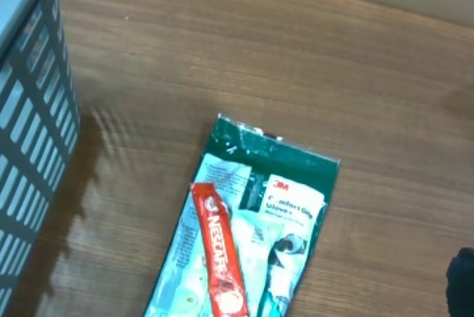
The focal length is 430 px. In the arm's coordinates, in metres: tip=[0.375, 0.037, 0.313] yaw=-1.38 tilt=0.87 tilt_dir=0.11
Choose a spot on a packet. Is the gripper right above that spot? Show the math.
Packet: pixel (272, 178)
Where the gripper would land: (190, 302)
Offset right in the image ≈ 0.078 m
Offset up in the image ≈ 0.117 m
Image right, in the arm's axes = (cos(yaw), sin(yaw)) = (cos(-1.38), sin(-1.38)) = (0.190, -0.982)
Image up, in the arm's axes = (-sin(yaw), cos(yaw)) = (0.982, 0.190)
Move = offset right * image right + offset up * image up = 0.078 * (0.190, -0.982) + 0.117 * (0.982, 0.190) = (0.130, -0.054) m
Target = tip + move = (0.375, 0.037) + (0.130, -0.054) = (0.505, -0.017) m
Length of the move = sqrt(0.130^2 + (-0.054)^2) = 0.141 m
Lined up (within 0.02 m)? 0.141 >= 0.02, so no
